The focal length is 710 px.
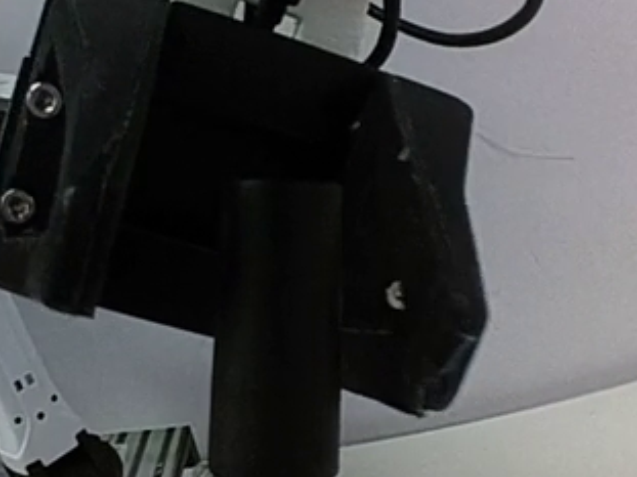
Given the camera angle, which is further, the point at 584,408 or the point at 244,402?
the point at 584,408

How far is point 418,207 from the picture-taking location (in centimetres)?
10.2

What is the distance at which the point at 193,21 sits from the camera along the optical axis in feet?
0.449

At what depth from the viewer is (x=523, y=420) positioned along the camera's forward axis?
689 millimetres

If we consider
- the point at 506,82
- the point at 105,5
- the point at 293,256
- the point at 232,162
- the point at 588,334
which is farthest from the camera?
the point at 588,334

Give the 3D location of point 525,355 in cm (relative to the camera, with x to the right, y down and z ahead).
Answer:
(21.3, 12.1, 70.3)

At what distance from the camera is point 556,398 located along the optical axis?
0.724 metres

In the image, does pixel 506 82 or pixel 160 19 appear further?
pixel 506 82

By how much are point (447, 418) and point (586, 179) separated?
28.6 centimetres

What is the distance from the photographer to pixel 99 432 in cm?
74.6

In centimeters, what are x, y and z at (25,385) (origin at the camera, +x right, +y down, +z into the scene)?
(-21.4, 11.2, 48.4)

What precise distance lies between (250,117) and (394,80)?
3.1cm

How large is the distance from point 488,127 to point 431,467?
12.76 inches

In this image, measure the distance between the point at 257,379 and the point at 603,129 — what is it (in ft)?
2.040

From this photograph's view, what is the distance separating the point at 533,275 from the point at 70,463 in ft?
1.492

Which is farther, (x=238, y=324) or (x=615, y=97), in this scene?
(x=615, y=97)

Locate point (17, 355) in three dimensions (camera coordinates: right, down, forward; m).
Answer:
(-0.219, 0.088, 0.481)

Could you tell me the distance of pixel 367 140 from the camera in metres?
0.140

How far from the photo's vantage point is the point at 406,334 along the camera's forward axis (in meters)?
0.093

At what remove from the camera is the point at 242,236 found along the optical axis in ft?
0.256

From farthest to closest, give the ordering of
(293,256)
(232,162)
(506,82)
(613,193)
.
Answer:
(613,193) > (506,82) > (232,162) > (293,256)

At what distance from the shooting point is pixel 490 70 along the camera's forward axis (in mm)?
602

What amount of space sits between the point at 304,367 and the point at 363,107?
83mm
